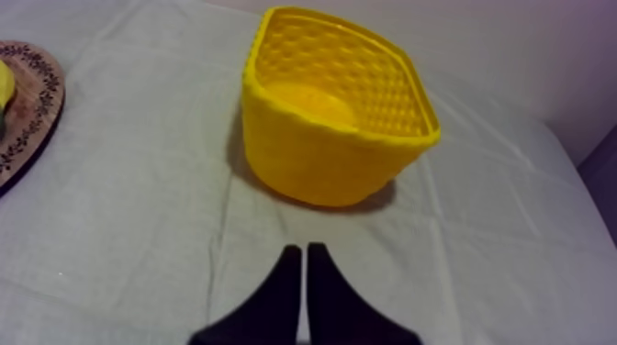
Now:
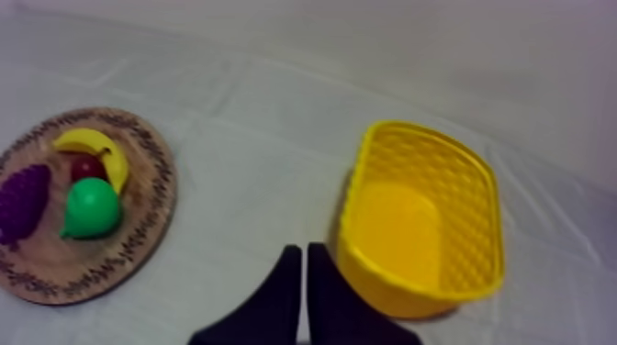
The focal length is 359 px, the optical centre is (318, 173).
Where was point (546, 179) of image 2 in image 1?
[460, 94]
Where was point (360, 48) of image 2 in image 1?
out of view
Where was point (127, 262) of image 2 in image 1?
[4, 171]
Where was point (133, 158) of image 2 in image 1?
[21, 78]
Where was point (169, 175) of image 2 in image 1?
[57, 86]
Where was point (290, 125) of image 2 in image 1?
[185, 43]
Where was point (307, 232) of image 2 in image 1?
[207, 129]
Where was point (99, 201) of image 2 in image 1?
out of view
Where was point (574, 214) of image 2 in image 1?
[496, 125]
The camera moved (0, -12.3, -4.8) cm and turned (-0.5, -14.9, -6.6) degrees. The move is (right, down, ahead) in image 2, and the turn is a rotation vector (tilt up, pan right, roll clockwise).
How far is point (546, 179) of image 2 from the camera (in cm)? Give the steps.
Same point in image 1: (460, 94)
Lens distortion: too large to triangulate
Depth ≈ 57.2 cm
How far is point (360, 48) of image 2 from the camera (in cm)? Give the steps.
Same point in image 1: out of view, so can't triangulate
Depth ≈ 56.8 cm
